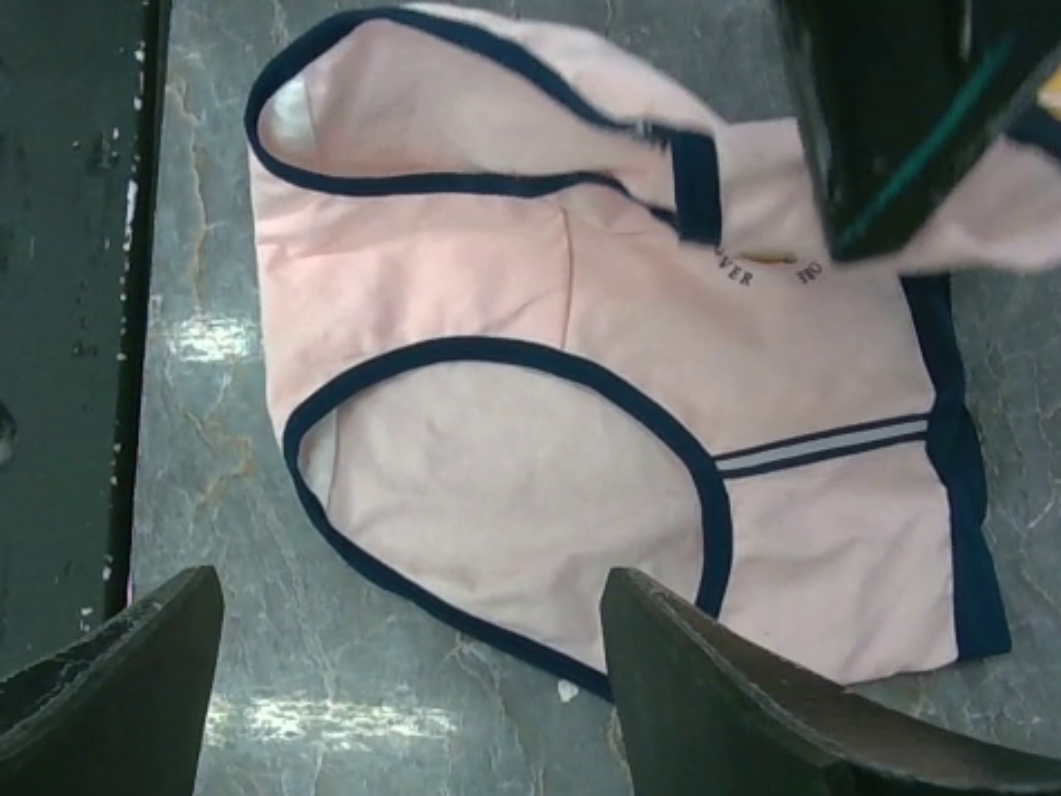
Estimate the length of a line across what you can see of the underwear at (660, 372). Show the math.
Physical size ≈ 22.8 cm
Endpoints: (263, 303), (973, 428)
Size in the image = √((973 - 263)² + (428 - 303)²) = 721 px
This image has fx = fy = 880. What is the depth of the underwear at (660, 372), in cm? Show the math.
Depth = focal length × physical size / size in the image = 880 × 22.8 / 721 = 27.8 cm
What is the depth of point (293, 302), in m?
0.29
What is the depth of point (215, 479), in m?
0.30
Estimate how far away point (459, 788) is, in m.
0.28
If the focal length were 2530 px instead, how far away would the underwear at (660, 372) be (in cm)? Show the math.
Depth = focal length × physical size / size in the image = 2530 × 22.8 / 721 = 80.0 cm
